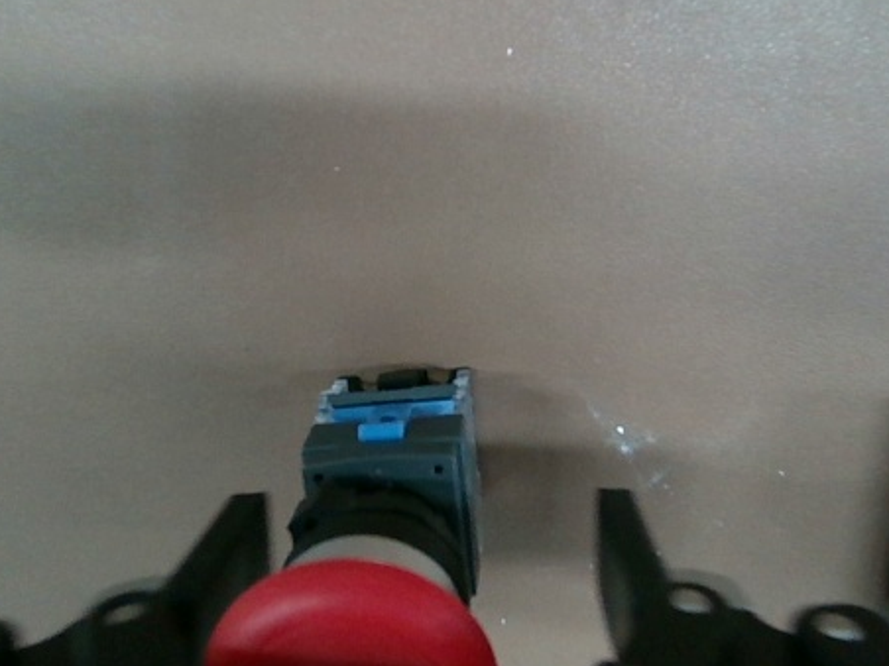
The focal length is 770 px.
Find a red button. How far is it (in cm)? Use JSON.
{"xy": [351, 637], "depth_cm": 9.5}
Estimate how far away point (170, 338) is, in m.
0.164
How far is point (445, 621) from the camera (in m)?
0.097
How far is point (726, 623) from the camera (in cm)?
10.7
